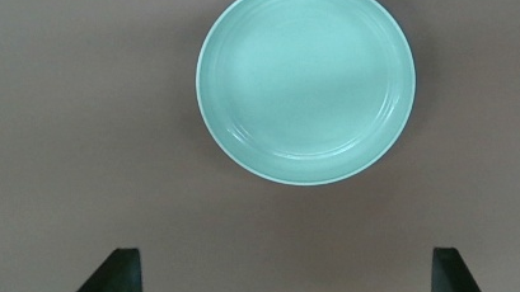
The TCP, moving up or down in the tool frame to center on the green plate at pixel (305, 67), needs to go 4.0 cm up.
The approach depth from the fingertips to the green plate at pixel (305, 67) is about 30.5 cm.
